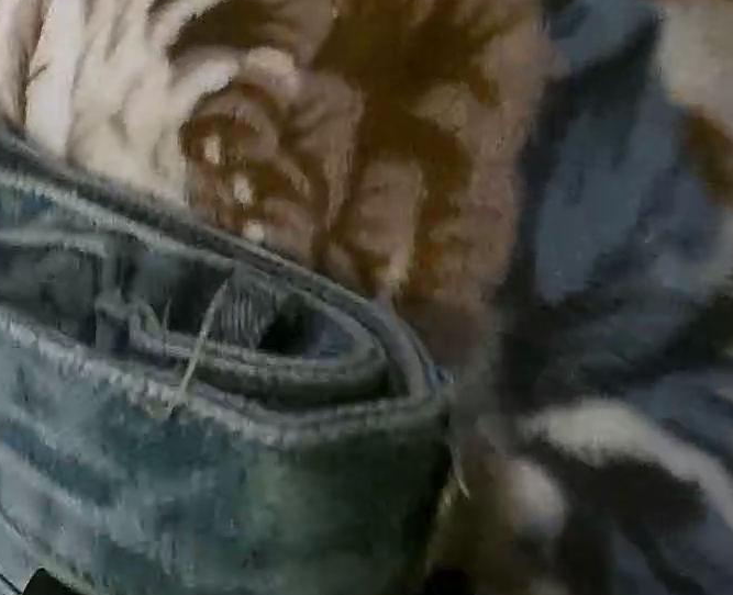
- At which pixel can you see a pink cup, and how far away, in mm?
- This image doesn't seem to have a pink cup in it.
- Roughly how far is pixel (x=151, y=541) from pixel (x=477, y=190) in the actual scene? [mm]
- The estimated distance from pixel (x=477, y=190) to pixel (x=151, y=541) is 71 mm.
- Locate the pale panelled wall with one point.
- I can't spot any pale panelled wall.
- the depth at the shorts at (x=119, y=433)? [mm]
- The image puts the shorts at (x=119, y=433) at a depth of 90 mm.
